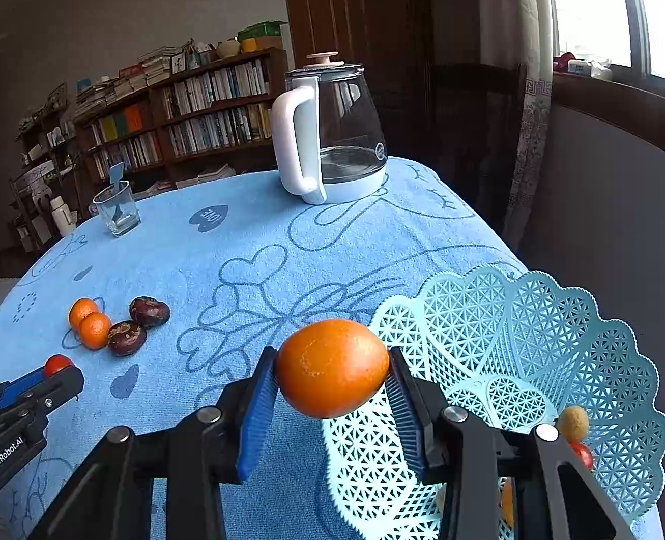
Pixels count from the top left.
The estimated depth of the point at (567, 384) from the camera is 166 millimeters.
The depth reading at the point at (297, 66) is 1534 millimeters.
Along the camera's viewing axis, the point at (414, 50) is 1405 millimeters out.
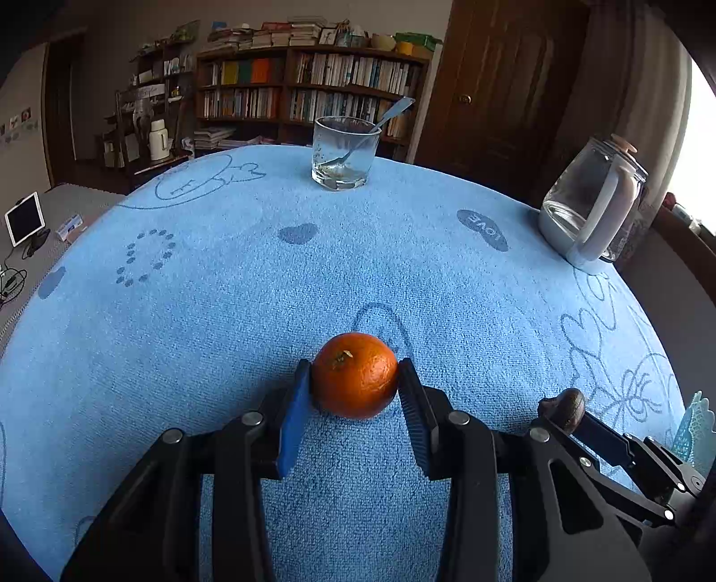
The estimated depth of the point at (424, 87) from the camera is 1196 millimeters.
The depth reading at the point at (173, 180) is 254 millimeters.
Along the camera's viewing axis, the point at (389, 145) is 1465 millimeters out.
